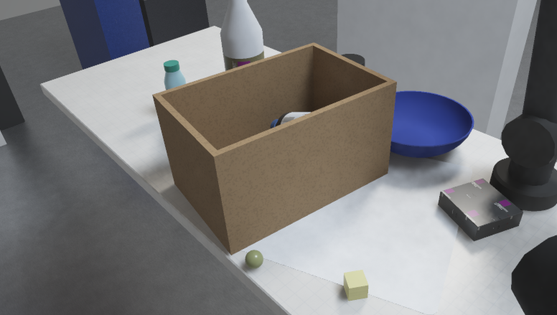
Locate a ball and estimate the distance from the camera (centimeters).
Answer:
(254,259), 60.2 centimeters

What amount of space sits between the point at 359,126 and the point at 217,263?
1.167 meters

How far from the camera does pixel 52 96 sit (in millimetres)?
1084

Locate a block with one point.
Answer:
(355, 285)

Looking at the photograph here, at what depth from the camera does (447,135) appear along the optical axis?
2.702 feet

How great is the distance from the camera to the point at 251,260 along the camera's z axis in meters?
0.602

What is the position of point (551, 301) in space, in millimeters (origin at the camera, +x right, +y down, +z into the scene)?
(183, 97, 303)

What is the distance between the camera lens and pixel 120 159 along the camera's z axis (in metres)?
0.850

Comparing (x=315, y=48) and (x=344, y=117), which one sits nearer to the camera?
(x=344, y=117)

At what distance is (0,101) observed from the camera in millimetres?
2509

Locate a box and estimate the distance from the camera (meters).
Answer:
(479, 209), 0.641 meters

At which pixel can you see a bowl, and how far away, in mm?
(428, 124), 862 mm

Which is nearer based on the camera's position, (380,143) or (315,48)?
(380,143)

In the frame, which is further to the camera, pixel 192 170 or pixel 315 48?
pixel 315 48

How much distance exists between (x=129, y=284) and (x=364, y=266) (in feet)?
4.115

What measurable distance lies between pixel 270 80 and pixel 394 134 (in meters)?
0.257

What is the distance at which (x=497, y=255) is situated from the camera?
1.996 feet

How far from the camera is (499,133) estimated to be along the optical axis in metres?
2.099

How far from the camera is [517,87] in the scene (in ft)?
8.593

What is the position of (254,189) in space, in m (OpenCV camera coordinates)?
(-0.032, 0.042, 0.602)

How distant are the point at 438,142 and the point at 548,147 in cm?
22.9
